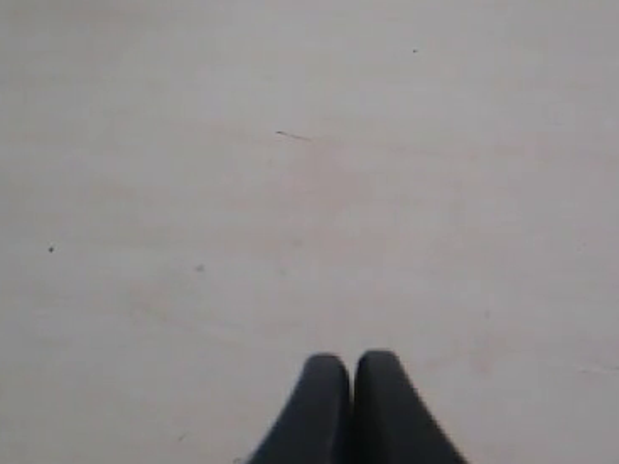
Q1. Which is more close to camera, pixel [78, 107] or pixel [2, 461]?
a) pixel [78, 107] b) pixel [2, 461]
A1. b

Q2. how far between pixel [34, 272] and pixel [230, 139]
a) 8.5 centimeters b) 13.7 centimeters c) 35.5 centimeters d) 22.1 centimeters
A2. b

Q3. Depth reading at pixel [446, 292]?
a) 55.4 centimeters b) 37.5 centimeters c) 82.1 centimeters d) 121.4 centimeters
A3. b

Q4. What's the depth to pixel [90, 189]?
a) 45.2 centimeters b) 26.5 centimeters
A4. a

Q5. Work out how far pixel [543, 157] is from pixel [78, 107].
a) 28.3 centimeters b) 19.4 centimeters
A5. a

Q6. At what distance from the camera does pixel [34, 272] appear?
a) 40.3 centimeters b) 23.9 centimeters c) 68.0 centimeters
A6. a

